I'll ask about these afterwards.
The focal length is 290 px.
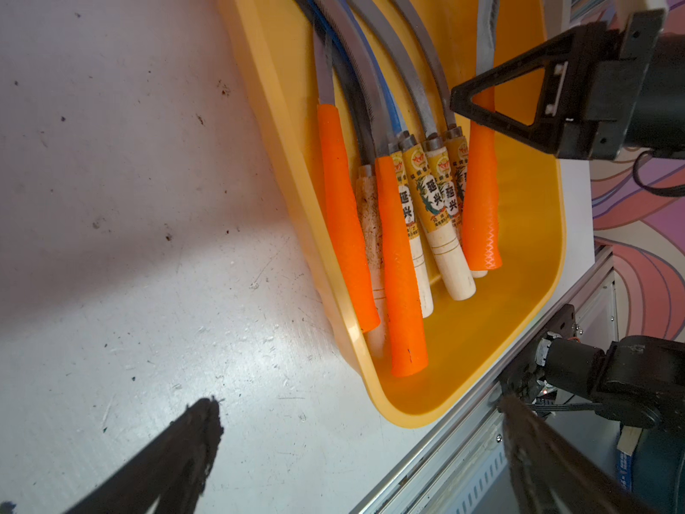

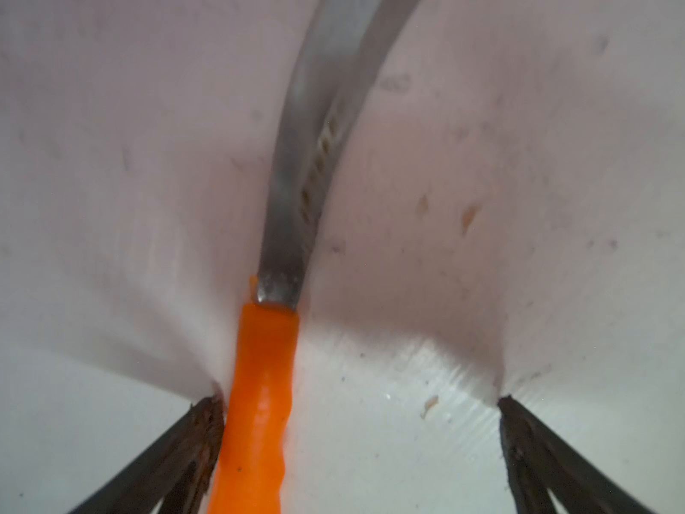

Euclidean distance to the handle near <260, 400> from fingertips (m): 0.03
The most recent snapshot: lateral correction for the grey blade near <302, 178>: left
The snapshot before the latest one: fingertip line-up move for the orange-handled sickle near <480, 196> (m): 0.11 right, then 0.02 up
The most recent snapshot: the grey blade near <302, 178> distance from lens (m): 0.07
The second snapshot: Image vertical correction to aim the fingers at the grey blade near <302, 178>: up
